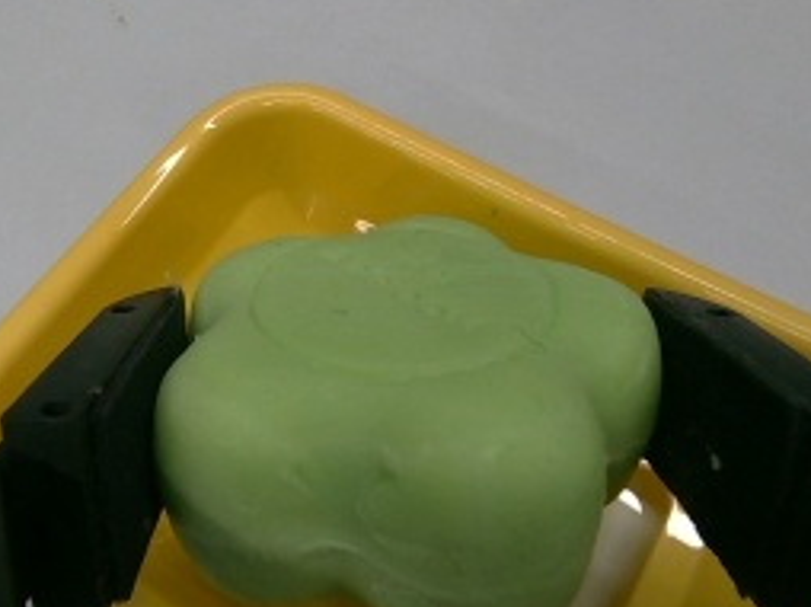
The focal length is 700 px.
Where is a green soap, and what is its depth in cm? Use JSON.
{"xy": [400, 420], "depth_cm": 6.6}
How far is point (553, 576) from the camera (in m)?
0.07
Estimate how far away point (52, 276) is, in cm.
11.1
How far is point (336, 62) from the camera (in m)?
0.18
